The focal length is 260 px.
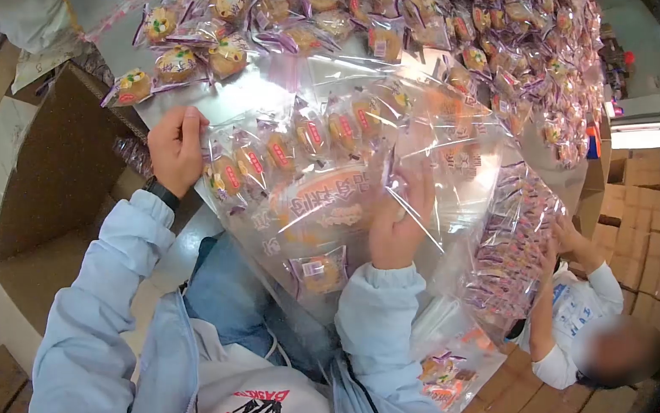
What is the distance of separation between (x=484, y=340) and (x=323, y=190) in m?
0.546

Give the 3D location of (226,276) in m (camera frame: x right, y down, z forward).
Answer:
(-0.178, 0.124, 0.420)

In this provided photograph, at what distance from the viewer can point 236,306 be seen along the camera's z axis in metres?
0.411

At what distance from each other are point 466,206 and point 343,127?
11.86 inches

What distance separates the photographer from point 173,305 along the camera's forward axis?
348 millimetres

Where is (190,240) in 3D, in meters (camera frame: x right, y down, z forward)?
(-0.638, 0.161, 1.077)

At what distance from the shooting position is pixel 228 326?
0.392 metres

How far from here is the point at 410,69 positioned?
39.8 cm

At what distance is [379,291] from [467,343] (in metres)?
0.385

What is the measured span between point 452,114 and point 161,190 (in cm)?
47.6

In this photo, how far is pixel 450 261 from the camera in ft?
1.516

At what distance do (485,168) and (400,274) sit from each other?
32.0cm

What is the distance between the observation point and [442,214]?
0.443 metres

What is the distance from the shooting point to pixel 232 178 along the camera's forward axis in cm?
29.0

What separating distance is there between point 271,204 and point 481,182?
0.405m

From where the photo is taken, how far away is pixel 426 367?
42.1cm

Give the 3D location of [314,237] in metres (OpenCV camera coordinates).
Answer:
(-0.022, 0.045, 0.381)

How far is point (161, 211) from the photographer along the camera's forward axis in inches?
10.37
